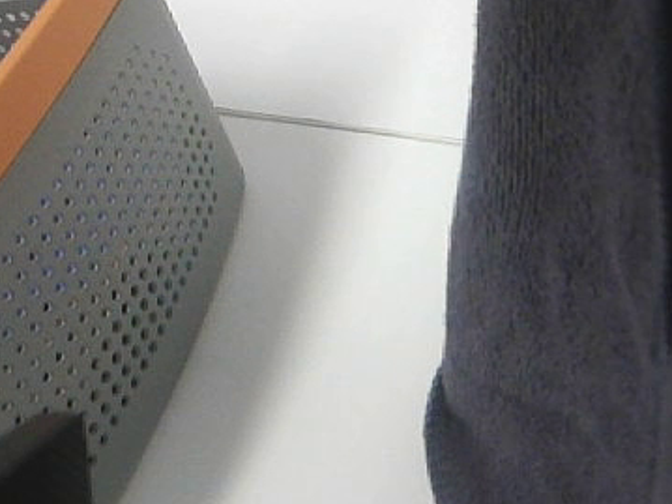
Query: What distance separates the spot at 433,274 from the camera?
[1] 10.7 cm
[2] 108.0 cm
[3] 49.9 cm
[4] 23.1 cm
Result: [3] 49.9 cm
Query: How long would a straight line from the spot at 25,456 to the spot at 433,274 be?
[1] 40.3 cm
[2] 194.4 cm
[3] 18.4 cm
[4] 88.6 cm
Result: [1] 40.3 cm
Query: The spot at 435,330 — depth?
[1] 95.2 cm
[2] 47.2 cm
[3] 23.4 cm
Result: [2] 47.2 cm
Query: Estimate the true distance between the spot at 116,355 and the spot at 70,371.
[1] 0.7 cm
[2] 3.4 cm
[3] 1.5 cm
Result: [2] 3.4 cm
Query: Any idea how far the spot at 435,330 is from the spot at 29,227?
[1] 11.4 cm
[2] 20.0 cm
Result: [2] 20.0 cm
Query: which is deeper the spot at 29,227 or the spot at 25,456
[1] the spot at 25,456
[2] the spot at 29,227
Result: [2] the spot at 29,227
